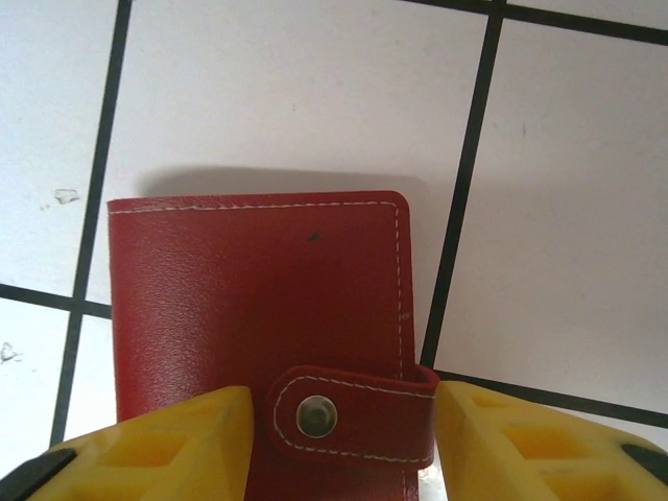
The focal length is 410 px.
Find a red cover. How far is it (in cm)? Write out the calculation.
Pixel: (277, 294)
Edge pixels: (114, 353), (412, 345)
Size in pixels = √((412 - 114)² + (353 - 345)²) = 298 px
True size ≈ 7.3 cm
Distance = focal length · true size / size in pixels = 410 · 7.3 / 298 = 10.0 cm
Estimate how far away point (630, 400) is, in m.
0.11
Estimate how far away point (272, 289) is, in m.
0.10
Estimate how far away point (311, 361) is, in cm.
9.9
